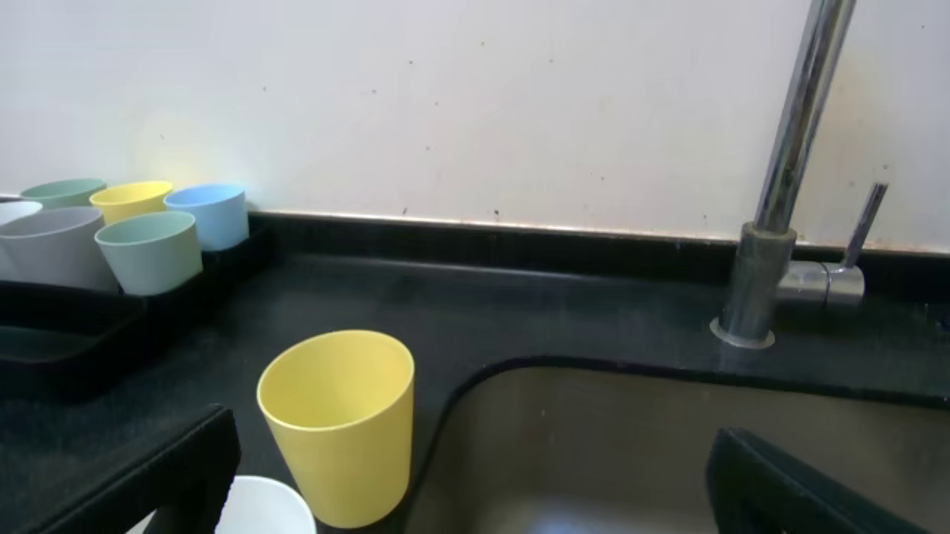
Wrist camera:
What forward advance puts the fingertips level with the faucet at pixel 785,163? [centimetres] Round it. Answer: Close to 26 cm.
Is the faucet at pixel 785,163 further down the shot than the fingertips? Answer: No.
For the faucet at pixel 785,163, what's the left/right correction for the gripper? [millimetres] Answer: 207 mm right or so.
